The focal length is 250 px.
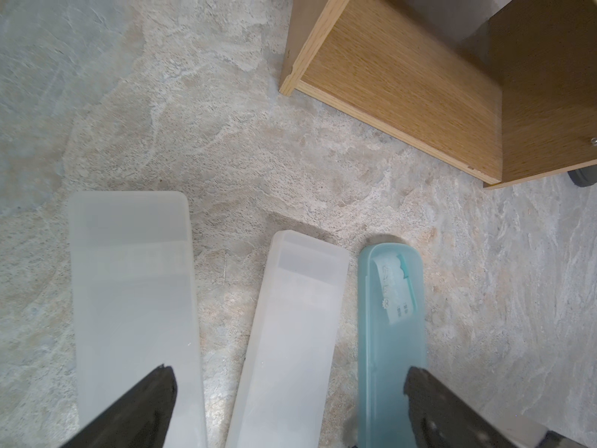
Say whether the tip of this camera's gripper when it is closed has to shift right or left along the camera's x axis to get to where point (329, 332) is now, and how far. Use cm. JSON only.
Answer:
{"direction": "right", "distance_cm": 2.8}

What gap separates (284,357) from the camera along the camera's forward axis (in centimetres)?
19.4

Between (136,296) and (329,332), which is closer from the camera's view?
(136,296)

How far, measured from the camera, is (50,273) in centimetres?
15.4

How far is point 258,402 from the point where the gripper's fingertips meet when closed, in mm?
131

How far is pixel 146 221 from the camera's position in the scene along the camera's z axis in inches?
6.23

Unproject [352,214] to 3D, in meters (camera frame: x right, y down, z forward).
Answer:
(0.055, -0.008, 0.258)

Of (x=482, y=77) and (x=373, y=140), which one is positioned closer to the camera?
(x=373, y=140)

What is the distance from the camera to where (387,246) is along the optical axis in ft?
0.818

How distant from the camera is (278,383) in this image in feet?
0.633

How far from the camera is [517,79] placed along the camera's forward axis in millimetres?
338

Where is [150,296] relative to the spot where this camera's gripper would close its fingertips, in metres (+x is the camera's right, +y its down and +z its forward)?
(-0.094, -0.010, 0.065)

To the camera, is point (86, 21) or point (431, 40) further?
point (431, 40)

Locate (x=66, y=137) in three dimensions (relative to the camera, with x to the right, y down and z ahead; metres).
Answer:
(-0.156, -0.055, 0.166)

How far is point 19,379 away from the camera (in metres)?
0.141

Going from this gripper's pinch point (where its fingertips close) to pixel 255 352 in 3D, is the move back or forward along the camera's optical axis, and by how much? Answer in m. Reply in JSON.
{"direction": "forward", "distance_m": 0.093}

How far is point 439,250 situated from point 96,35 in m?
0.374

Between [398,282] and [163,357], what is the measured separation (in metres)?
0.205

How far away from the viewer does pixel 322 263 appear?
0.209m

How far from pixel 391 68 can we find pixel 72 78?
10.87 inches

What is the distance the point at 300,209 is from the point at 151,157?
126mm

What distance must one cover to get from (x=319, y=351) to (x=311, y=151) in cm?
17.0

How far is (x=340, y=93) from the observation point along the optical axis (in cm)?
23.9

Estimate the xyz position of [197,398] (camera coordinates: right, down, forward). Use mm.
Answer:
(-69, 113, 166)

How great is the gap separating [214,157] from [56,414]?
7.48 inches

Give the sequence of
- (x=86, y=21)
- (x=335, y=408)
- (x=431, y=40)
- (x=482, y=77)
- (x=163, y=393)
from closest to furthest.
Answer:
(x=163, y=393), (x=86, y=21), (x=335, y=408), (x=431, y=40), (x=482, y=77)

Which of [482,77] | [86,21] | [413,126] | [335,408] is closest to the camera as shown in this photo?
[86,21]
